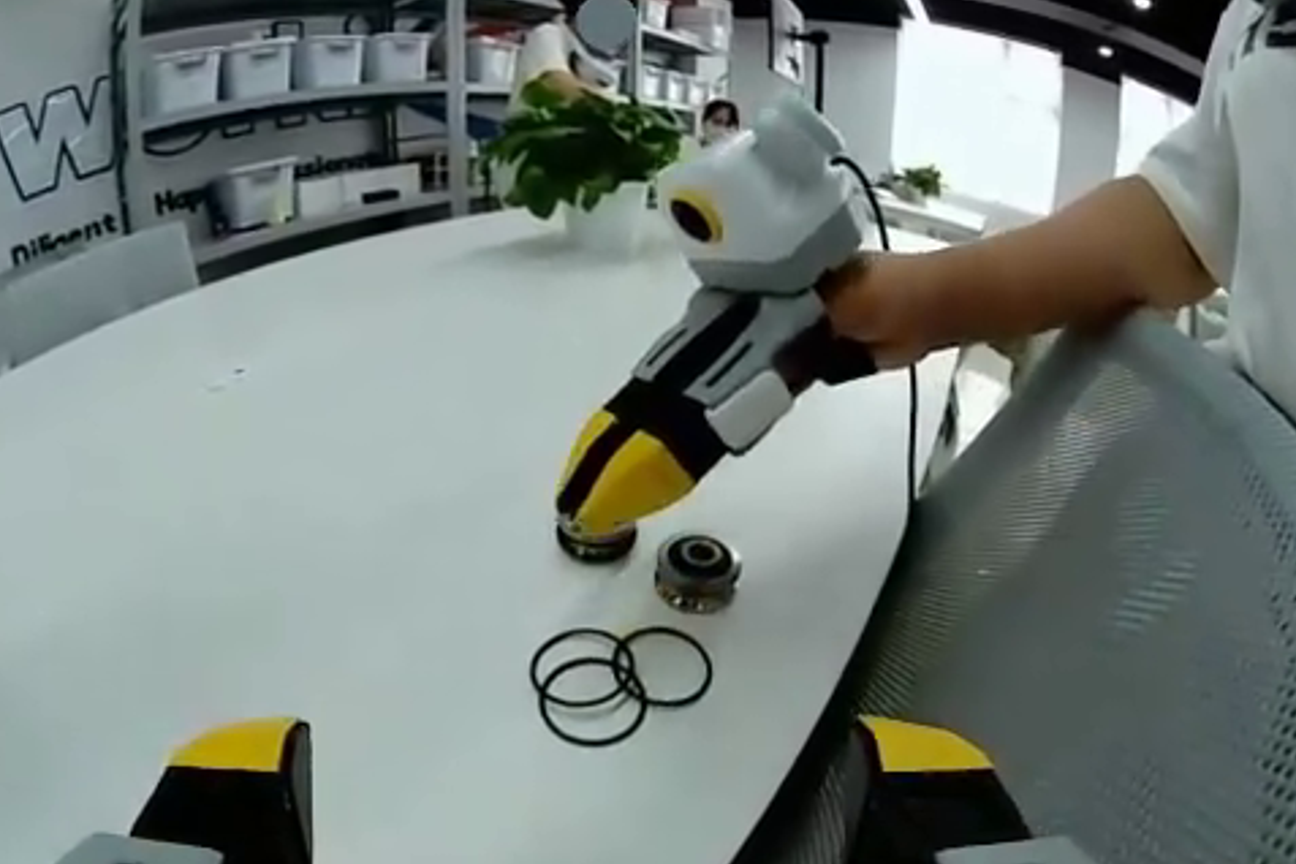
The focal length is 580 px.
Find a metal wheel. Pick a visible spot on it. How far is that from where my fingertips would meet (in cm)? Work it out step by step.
Where the fingertips would meet: pixel (619, 736), depth ~ 11.6 cm
Metal wheel: pixel (696, 569), depth ~ 26.2 cm
Forward = object depth - fingertip depth = 26.2 - 11.6 = 14.6 cm
Right of the fingertips ~ 4.0 cm
Down from the fingertips ~ -1.1 cm
Straight-line distance = sqrt(forward**2 + right**2 + down**2) = sqrt(14.6**2 + 4.0**2 + (-1.1)**2) = 15.2 cm
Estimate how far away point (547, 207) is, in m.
0.885
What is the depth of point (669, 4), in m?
3.365
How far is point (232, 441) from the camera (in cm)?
39.4
